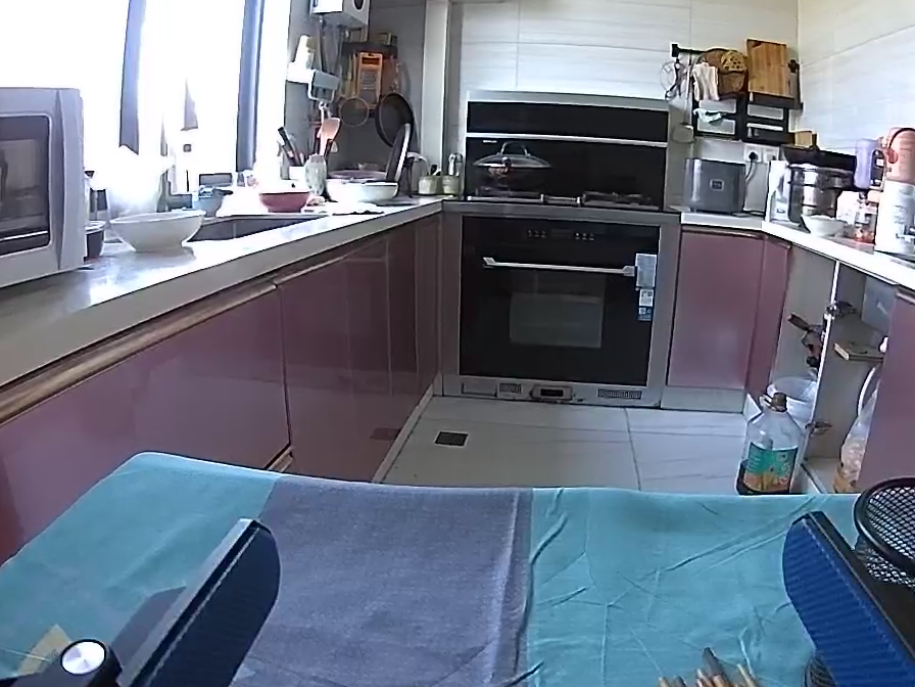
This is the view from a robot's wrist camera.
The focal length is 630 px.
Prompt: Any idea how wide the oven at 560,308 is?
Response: About 0.88 metres.

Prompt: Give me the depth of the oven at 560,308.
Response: Looks like 2.45 metres.

